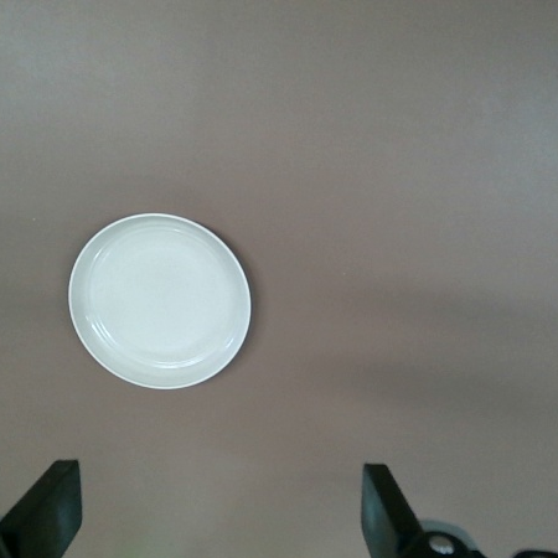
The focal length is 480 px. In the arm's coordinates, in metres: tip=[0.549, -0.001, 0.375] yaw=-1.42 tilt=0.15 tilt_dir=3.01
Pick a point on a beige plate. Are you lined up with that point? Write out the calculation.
Beige plate: at (158, 301)
Going straight down, the gripper lands at: (257, 266)
Offset right in the picture ≈ -0.113 m
Offset up in the picture ≈ -0.038 m
Picture right, in the arm's axes = (cos(yaw), sin(yaw)) = (cos(-1.42), sin(-1.42)) = (0.150, -0.989)
Picture up, in the arm's axes = (-sin(yaw), cos(yaw)) = (0.989, 0.150)
Move = offset right × picture right + offset up × picture up = -0.113 × (0.150, -0.989) + (-0.038) × (0.989, 0.150) = (-0.055, 0.106) m
Target = tip + move = (0.549, -0.001) + (-0.055, 0.106) = (0.494, 0.105) m
Distance to move = √((-0.055)² + 0.106²) = 0.119 m
Lined up (within 0.02 m)? 0.119 ≥ 0.02, so no
